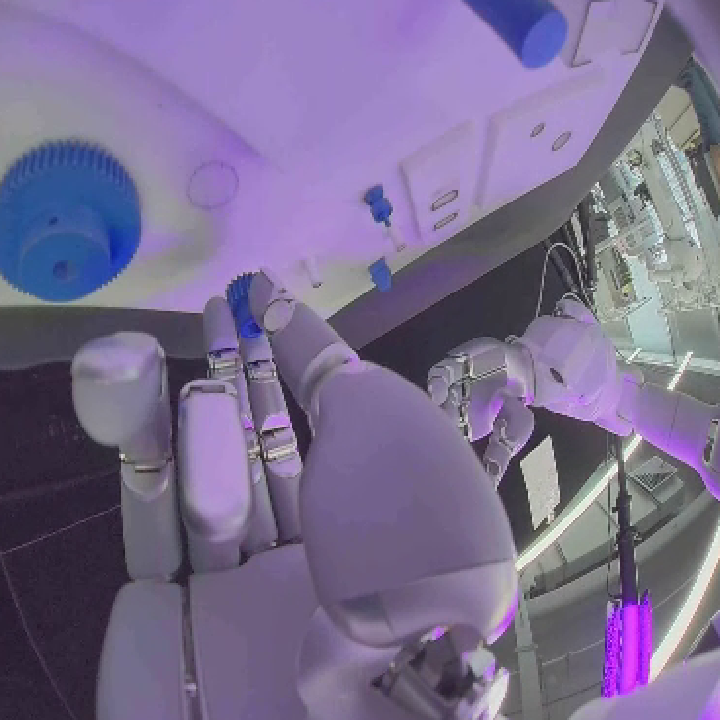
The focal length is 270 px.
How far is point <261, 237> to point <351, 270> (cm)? 12.6 cm
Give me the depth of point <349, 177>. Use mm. 141 mm
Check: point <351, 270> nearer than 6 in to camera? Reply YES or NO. NO
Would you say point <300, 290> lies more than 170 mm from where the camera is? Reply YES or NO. YES
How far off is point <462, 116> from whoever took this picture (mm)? 128 mm
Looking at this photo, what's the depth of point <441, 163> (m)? 0.156 m
